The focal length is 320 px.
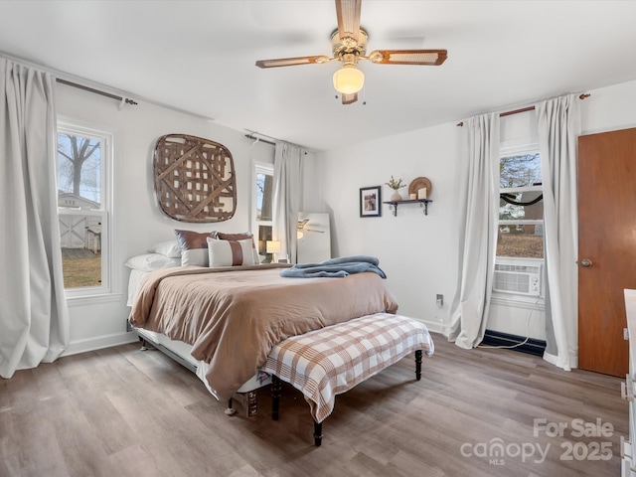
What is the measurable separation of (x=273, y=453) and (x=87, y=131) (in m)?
3.27

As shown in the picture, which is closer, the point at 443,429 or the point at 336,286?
the point at 443,429

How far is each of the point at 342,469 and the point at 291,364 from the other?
55cm

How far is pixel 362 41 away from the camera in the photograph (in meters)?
2.14

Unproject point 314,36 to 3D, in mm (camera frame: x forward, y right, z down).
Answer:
(2207, -24, -1408)

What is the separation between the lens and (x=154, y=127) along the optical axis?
137 inches

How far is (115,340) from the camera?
3.21m

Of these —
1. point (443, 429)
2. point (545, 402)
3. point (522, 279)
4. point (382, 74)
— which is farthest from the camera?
point (522, 279)

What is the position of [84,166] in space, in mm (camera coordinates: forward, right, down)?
(3127, -2298, -711)

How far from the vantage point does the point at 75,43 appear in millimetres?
2328

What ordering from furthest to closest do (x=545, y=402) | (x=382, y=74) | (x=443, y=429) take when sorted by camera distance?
(x=382, y=74) → (x=545, y=402) → (x=443, y=429)

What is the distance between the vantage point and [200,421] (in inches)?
76.0

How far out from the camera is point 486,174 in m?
3.43

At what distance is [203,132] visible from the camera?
3881mm

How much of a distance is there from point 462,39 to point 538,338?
114 inches

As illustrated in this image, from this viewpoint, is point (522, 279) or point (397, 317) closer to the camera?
point (397, 317)

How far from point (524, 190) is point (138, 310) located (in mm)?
3954

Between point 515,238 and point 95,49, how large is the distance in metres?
4.27

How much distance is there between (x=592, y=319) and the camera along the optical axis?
111 inches

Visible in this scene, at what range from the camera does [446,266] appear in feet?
12.7

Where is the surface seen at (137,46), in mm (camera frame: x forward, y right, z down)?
(2344, -1333, -1421)

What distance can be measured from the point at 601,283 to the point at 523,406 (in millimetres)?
1468
